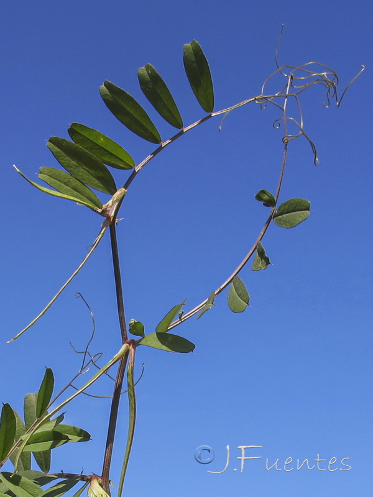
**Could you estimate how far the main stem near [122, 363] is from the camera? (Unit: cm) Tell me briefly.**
Depth: 23 cm.

